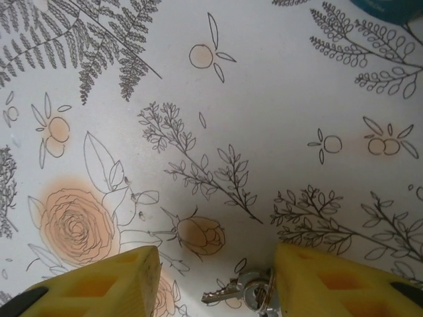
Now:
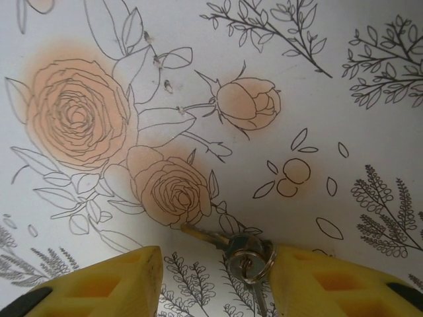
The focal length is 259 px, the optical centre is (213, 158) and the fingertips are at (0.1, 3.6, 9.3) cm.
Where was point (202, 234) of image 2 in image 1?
out of view
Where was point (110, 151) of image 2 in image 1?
[99, 256]
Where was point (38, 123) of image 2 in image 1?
[48, 230]
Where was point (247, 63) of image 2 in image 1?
[198, 206]
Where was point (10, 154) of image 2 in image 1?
[27, 249]
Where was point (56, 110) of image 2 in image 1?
[61, 222]
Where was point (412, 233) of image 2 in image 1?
out of view
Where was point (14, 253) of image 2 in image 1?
out of view
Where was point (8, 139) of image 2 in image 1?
[26, 238]
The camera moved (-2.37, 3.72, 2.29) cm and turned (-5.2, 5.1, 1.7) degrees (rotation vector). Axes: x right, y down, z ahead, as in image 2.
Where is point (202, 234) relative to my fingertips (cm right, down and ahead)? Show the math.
Match in image 1: out of view, so can't triangulate
Depth by eye: about 9.2 cm
Right of the camera = (x - centre x) * depth / focal length = (202 - 213) * 9.2 / 259 = -0.4 cm
Down from the camera = (y - centre y) * depth / focal length = (234 - 158) * 9.2 / 259 = 2.7 cm
From the fingertips = (right, down, depth) - fingertips = (-0.4, 2.7, 9.2) - (0.1, 3.6, 9.3) = (-0.5, -0.9, -0.1) cm
Between the fingers? yes
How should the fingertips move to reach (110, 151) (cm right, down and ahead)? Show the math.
Match in image 1: (99, 256)
Lens distortion: small
With the camera's turn undone = (99, 256) rotated by (5.2, -5.1, -1.7) degrees = (77, 237)
Shift in y = 237 - 151 = 86 px
Pixels from centre = 237 - 158 = 79 px
Depth = (focal length * move down - pixels from centre * move ahead) / shift = (259 * 3.72 - 79 * 2.29) / 86 = (963.48 - 180.91) / 86 = 782.57 / 86 = 9.1 cm
Right of the camera = (x - centre x) * depth / focal length = (110 - 213) * 9.1 / 259 = -3.6 cm
Down from the camera = (y - centre y) * depth / focal length = (151 - 158) * 9.1 / 259 = -0.2 cm
From the fingertips = (right, down, depth) - fingertips = (-3.6, -0.2, 9.1) - (0.1, 3.6, 9.3) = (-3.7, -3.8, -0.2) cm
Between the fingers? no
